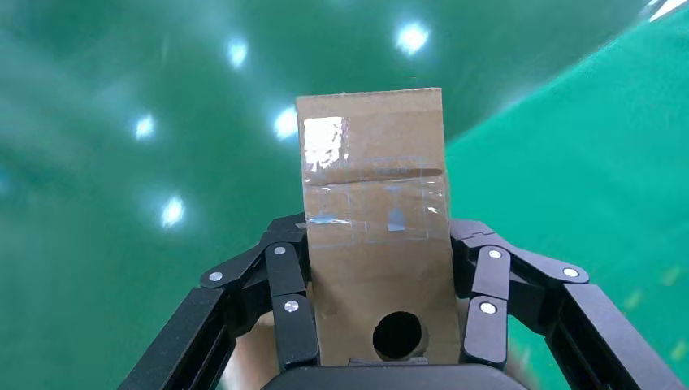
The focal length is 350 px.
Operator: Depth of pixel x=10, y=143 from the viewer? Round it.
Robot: 47 cm
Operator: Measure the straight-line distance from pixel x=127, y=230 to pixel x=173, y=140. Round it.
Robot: 13 cm
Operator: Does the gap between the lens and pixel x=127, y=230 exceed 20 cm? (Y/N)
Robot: Y
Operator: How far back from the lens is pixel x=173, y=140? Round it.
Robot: 44 cm
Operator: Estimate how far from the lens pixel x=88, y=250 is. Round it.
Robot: 44 cm
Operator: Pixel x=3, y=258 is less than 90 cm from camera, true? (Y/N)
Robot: Y
